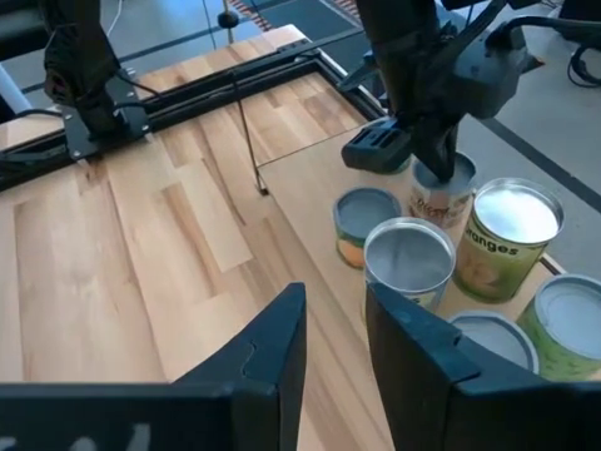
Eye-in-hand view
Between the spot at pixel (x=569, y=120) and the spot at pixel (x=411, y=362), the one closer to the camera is the spot at pixel (x=411, y=362).
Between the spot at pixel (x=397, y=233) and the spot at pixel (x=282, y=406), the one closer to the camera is the spot at pixel (x=282, y=406).
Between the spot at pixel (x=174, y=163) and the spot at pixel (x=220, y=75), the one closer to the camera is the spot at pixel (x=174, y=163).
